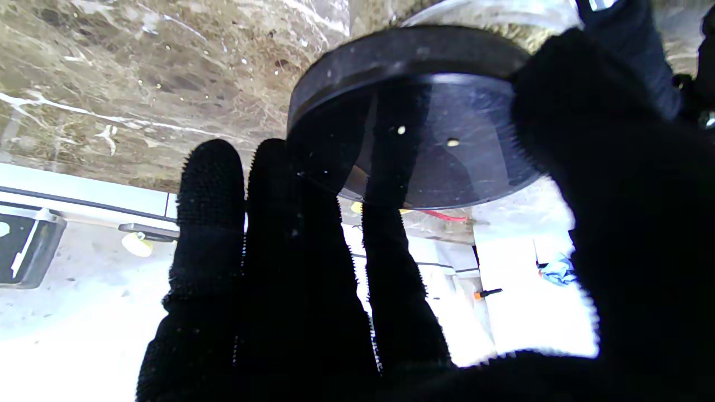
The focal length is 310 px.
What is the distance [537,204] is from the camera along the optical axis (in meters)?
0.57

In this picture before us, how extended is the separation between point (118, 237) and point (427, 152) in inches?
22.03

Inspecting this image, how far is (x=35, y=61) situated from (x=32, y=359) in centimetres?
38.4

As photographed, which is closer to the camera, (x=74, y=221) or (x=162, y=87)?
(x=162, y=87)

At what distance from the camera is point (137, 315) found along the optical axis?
0.47 metres

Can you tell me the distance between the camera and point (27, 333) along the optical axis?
15.01 inches

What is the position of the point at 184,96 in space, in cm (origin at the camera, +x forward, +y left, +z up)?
(25.2, 13.5, 8.5)

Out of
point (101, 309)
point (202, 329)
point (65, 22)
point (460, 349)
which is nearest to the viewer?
point (202, 329)

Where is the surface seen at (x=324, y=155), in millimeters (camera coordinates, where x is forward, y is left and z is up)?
(104, 8, 15)

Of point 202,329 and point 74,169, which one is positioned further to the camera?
point 74,169

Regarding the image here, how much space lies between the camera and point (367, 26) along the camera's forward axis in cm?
18.6

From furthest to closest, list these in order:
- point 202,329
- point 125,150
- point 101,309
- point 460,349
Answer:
point 460,349 > point 101,309 > point 125,150 > point 202,329

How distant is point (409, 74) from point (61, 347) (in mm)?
558

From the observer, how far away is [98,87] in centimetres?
23.9

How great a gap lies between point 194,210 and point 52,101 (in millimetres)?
280

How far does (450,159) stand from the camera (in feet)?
0.33

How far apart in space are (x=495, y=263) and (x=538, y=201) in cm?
74.0

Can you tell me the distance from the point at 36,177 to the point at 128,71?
0.38m

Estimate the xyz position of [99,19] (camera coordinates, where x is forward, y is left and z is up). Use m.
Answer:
(0.179, 0.148, 0.108)

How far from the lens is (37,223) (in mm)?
429

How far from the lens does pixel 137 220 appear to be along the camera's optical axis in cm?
51.6

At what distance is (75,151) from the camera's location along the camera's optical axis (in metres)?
0.34

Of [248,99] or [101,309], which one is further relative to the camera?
[101,309]
